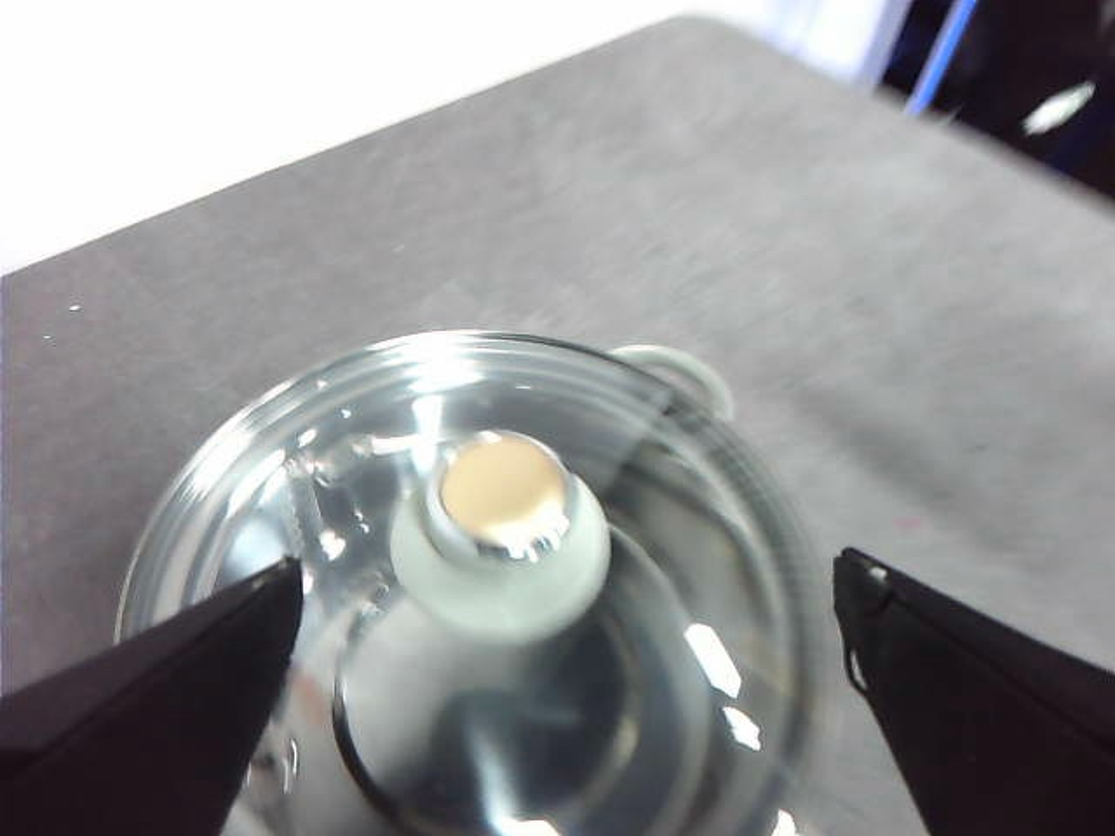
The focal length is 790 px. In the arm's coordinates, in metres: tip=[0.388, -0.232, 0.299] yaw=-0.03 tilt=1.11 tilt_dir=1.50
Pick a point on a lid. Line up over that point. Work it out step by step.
Lid: pixel (614, 671)
Where the gripper would land: below the image
Error right in the image ≈ 0.038 m
Error up in the image ≈ 0.090 m
Image right, in the arm's axes = (cos(yaw), sin(yaw)) = (cos(-0.03), sin(-0.03)) = (1.000, -0.030)
Image up, in the arm's axes = (-sin(yaw), cos(yaw)) = (0.030, 1.000)
Move = error right × image right + error up × image up = 0.038 × (1.000, -0.030) + 0.090 × (0.030, 1.000) = (0.041, 0.089) m
Goal = tip + move = (0.388, -0.232) + (0.041, 0.089) = (0.429, -0.143) m
Length of the move = √(0.041² + 0.089²) = 0.098 m
Lined up to begin with (within 0.02 m)? 0.098 ≥ 0.02, so no
